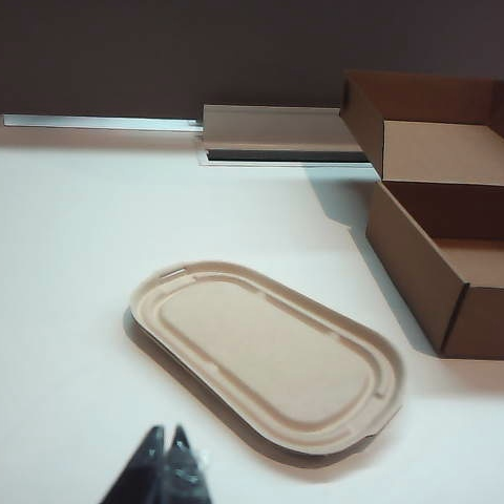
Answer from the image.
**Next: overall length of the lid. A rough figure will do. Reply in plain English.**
Estimated 196 mm.

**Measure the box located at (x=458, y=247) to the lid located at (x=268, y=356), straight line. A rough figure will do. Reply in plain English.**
Roughly 277 mm.

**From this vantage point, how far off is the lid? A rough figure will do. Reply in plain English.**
It's 324 mm away.

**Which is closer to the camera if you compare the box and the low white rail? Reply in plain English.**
The box is the nearer one.

